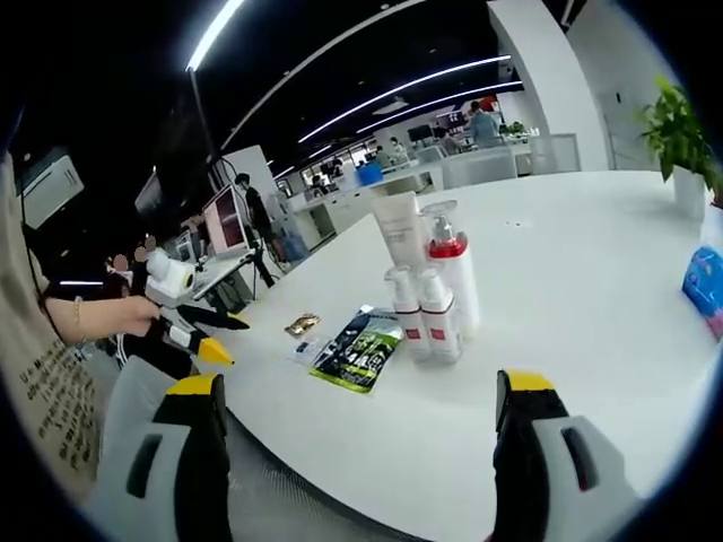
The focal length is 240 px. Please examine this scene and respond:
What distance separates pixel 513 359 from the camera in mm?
205

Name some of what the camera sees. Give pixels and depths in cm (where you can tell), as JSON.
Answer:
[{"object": "plant", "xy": [678, 136]}, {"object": "tall white tube", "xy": [398, 232], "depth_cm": 25.0}, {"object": "red-collared pump bottle", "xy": [453, 269], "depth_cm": 22.3}]

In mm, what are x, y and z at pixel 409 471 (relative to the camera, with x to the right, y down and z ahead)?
(43, 176, 148)

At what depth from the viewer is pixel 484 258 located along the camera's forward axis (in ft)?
1.346

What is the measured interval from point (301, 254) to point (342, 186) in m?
1.281

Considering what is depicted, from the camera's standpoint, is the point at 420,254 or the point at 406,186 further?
the point at 406,186

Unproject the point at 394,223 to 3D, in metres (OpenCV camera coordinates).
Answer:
(0.037, -0.050, 0.247)

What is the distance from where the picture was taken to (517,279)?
1.031 feet

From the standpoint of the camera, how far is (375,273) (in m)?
0.535

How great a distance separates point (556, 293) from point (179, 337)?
514 mm

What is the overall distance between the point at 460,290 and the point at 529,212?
0.463 meters

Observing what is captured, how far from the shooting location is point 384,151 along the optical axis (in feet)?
15.847

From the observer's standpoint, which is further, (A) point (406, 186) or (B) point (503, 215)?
(A) point (406, 186)

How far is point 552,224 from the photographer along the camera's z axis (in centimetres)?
39.8

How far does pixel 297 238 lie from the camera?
3712 millimetres

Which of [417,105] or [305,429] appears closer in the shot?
[305,429]

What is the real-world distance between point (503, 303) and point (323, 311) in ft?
1.089

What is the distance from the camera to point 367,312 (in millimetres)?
406
